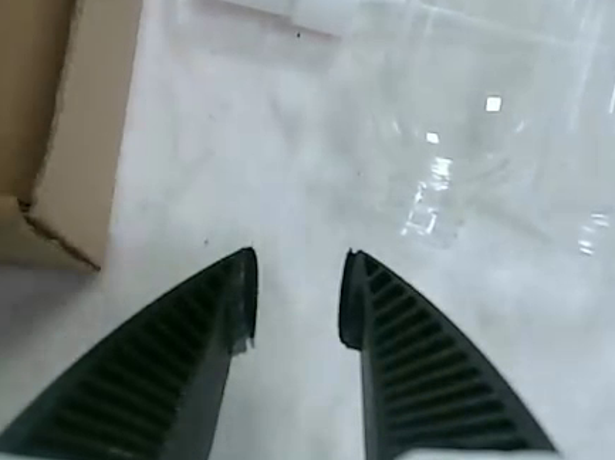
Question: is the spot at 492,22 more distant from the lens than the spot at 13,409
Yes or no?
Answer: yes

Question: Please give distance of the spot at 428,456 from the spot at 13,409. (in centimetres) Number only.
Answer: 11.8

Question: Quick one: depth of the spot at 162,355, in centimetres? Number only.
Answer: 10.2

